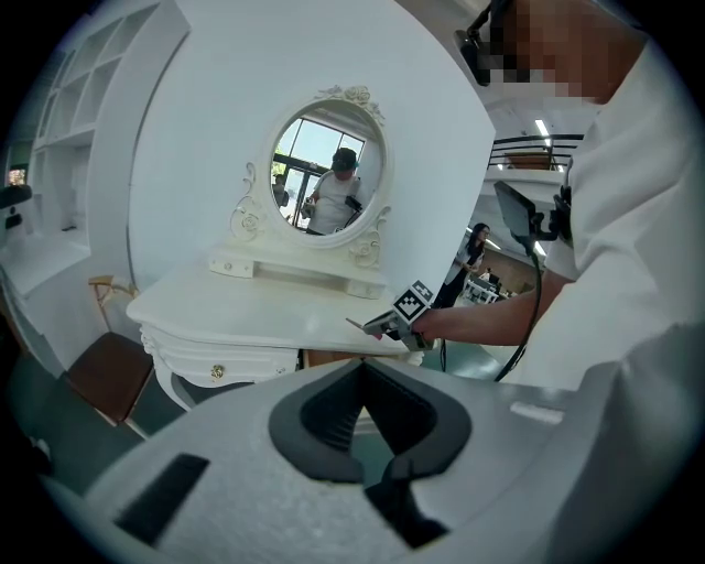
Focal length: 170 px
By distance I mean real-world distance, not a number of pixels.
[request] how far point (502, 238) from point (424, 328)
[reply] 226.6 in
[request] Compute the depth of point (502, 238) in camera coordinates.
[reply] 155.7 in
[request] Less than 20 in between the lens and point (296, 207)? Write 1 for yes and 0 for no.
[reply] 0
